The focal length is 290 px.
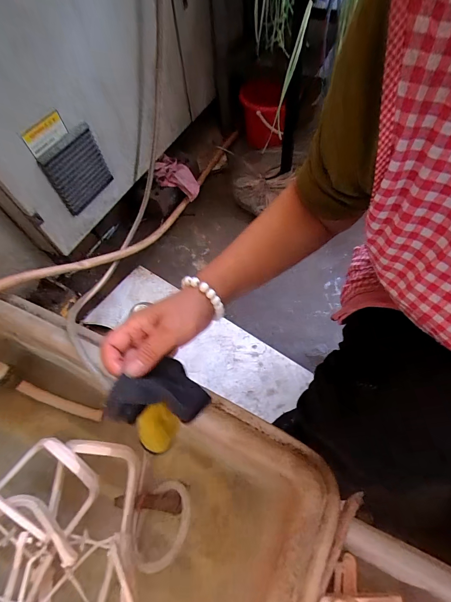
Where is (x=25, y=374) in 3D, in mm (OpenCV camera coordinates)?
(-488, 180, 719)

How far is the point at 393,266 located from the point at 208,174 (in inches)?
42.60

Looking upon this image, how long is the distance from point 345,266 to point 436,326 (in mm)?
697

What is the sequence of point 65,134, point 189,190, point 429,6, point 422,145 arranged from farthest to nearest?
1. point 189,190
2. point 65,134
3. point 422,145
4. point 429,6

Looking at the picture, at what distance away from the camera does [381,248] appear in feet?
0.775

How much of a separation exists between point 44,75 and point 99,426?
0.876 m

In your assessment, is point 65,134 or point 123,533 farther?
point 65,134

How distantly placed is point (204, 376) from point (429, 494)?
1.866 feet

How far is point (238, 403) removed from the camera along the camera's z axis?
2.368 ft

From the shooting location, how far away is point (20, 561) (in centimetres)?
50.6

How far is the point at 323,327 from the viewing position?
807mm

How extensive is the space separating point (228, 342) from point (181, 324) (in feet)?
1.621

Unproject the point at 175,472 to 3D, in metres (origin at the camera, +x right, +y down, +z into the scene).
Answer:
(-0.103, 0.350, 0.600)

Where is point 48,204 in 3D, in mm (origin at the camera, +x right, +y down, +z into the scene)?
(-428, -232, 711)

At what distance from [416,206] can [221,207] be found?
1.053 meters

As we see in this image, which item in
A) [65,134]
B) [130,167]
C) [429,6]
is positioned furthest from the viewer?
[130,167]

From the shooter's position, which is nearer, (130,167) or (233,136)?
(130,167)

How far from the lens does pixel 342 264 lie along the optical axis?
90.7 cm

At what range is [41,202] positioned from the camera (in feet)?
2.285

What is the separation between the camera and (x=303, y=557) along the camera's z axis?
14.91 inches

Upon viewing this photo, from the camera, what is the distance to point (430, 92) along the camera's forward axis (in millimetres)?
155

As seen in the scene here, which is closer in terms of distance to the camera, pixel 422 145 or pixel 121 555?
pixel 422 145

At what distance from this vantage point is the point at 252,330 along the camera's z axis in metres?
0.811
